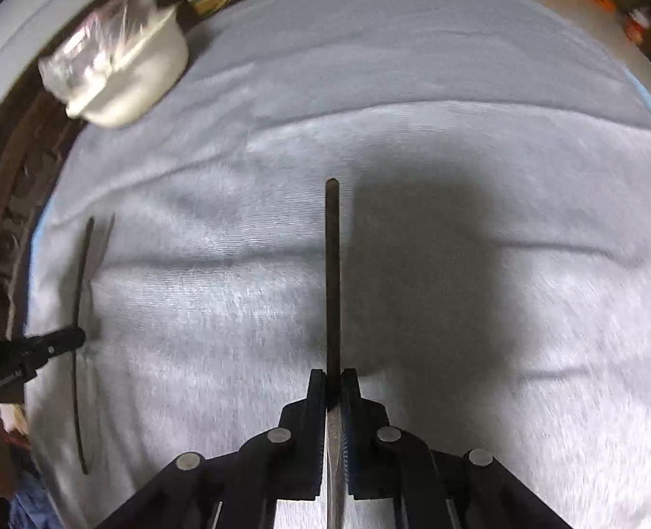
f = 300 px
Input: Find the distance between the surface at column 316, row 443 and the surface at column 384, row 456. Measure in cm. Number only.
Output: 2.1
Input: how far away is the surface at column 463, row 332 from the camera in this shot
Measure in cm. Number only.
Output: 13.8
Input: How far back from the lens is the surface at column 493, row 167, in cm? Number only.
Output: 15.8
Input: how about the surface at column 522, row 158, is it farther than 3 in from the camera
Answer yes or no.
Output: yes
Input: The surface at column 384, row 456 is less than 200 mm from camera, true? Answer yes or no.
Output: yes
